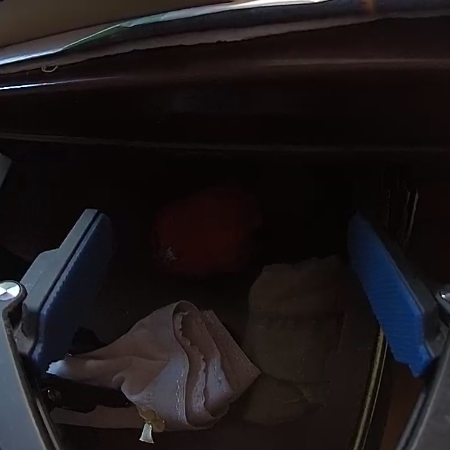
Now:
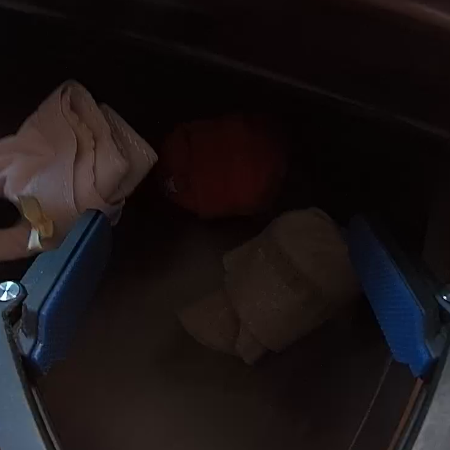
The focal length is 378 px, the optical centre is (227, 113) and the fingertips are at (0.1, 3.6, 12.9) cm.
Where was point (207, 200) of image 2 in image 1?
[194, 265]
